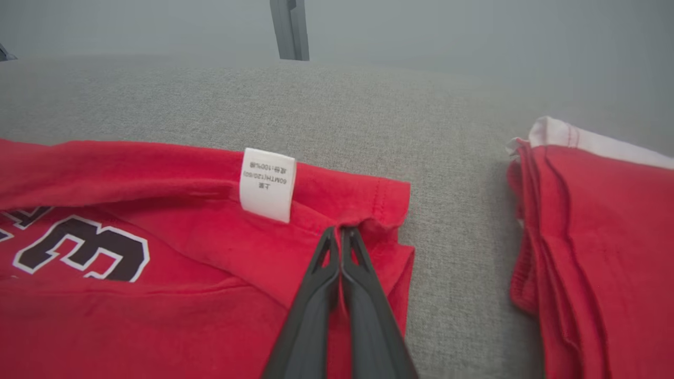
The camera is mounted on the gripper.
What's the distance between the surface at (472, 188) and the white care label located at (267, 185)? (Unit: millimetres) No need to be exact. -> 134
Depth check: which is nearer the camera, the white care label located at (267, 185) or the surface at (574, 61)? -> white care label located at (267, 185)
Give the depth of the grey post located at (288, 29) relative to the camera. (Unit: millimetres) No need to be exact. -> 573
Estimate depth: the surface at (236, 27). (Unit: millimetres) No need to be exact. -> 586
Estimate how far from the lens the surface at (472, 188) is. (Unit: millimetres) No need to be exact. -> 173
